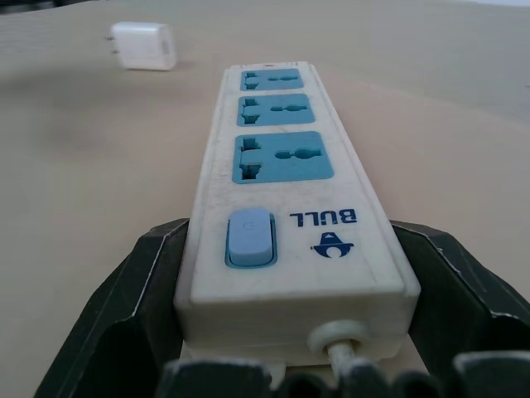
Prompt: How wide must the gripper open to fit around the blue switch? (Unit: inches) Format: JSON
Response: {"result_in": 0.4}

Prompt: distance camera the small white cube-shaped plastic charger near x=153, y=37
(Unit: inches) Format: JSON
Response: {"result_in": 10.1}

Prompt: distance from the power strip near x=295, y=269 to the small white cube-shaped plastic charger near x=153, y=37? (Unit: inches) Format: JSON
Response: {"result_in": 9.8}

Prompt: Give the depth of the blue switch relative to the camera. (Unit: inches) Format: JSON
Response: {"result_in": 3.0}

